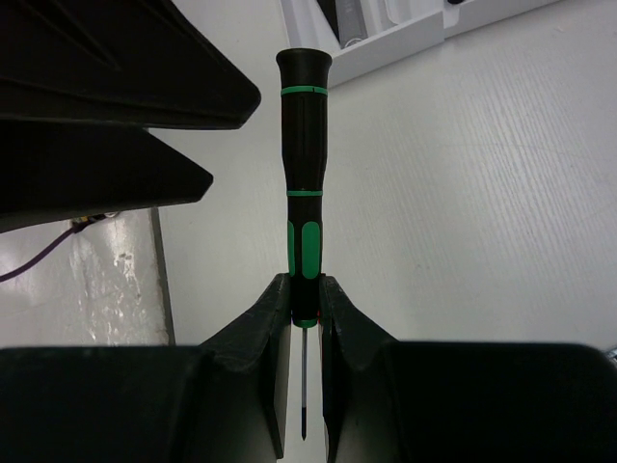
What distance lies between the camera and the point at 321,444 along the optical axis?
324 millimetres

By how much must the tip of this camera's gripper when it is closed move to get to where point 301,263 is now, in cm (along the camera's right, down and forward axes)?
(-0.1, -0.9, -1.3)

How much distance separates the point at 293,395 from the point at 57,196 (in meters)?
0.275

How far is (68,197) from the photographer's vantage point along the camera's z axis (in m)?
0.131

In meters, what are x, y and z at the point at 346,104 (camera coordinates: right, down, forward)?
(0.040, -0.122, 0.369)

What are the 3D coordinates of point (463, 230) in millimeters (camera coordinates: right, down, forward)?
(130, 0, 311)

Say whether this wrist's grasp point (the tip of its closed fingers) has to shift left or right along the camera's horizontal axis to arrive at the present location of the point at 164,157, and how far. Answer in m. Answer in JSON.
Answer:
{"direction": "left", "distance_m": 0.057}

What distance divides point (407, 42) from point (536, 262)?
0.214 metres

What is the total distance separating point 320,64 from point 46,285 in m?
0.507

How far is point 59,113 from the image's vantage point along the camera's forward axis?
0.268 ft

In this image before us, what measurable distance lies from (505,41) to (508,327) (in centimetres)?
23.9

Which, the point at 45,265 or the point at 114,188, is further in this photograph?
the point at 45,265

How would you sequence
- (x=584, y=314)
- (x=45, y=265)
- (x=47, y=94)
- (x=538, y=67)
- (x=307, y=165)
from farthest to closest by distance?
1. (x=45, y=265)
2. (x=538, y=67)
3. (x=584, y=314)
4. (x=307, y=165)
5. (x=47, y=94)

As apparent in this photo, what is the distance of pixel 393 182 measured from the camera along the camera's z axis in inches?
13.34

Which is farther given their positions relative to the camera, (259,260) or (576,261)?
(259,260)

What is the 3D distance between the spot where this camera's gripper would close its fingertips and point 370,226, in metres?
0.201

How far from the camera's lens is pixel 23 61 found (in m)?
0.074

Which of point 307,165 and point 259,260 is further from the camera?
point 259,260

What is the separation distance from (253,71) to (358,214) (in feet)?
0.673

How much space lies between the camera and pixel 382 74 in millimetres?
360

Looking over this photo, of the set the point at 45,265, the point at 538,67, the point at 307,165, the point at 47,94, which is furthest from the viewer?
the point at 45,265

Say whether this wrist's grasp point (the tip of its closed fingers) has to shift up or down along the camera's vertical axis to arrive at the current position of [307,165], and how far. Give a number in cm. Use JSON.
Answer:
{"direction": "up", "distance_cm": 4.3}

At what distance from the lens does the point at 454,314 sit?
0.302 m

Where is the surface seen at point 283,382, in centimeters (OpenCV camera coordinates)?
(-0.6, 4.2, 10.4)

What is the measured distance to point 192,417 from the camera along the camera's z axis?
3.7 centimetres

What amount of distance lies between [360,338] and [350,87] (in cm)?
33.2

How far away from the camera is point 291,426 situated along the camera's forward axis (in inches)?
13.24
